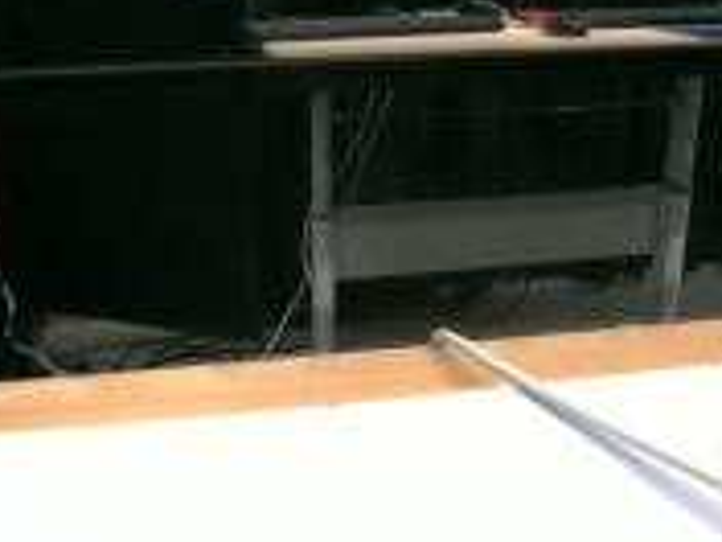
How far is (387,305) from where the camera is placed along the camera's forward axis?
7.750 feet

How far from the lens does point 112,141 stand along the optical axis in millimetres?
2079

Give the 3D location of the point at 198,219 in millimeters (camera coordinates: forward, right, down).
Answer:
(2117, -388, -121)

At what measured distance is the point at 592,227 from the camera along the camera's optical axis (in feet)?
6.74

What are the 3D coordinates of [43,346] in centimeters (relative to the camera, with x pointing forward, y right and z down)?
(219.4, -80.0, 19.1)

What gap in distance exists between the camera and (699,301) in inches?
98.39

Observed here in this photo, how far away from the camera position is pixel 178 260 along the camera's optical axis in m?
2.15

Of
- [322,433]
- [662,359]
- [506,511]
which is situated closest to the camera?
[506,511]

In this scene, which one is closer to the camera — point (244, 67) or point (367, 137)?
point (244, 67)

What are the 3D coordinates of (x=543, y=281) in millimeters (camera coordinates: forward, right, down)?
(2583, 518, 31)

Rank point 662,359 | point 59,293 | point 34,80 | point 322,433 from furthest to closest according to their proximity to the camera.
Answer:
point 59,293 → point 34,80 → point 662,359 → point 322,433

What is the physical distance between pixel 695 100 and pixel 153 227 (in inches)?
48.89

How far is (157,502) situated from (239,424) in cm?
7.1

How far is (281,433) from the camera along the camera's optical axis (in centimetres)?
41.2

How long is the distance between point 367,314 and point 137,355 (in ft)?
1.93

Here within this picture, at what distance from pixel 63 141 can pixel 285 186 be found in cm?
53.9

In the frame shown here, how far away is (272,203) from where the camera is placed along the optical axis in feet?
7.23

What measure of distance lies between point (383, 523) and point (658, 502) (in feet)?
0.36

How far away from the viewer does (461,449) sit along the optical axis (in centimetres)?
39.9

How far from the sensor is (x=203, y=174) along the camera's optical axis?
2080 mm

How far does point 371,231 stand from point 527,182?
603mm

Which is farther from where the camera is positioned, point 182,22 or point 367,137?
point 367,137

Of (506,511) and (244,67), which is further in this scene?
(244,67)
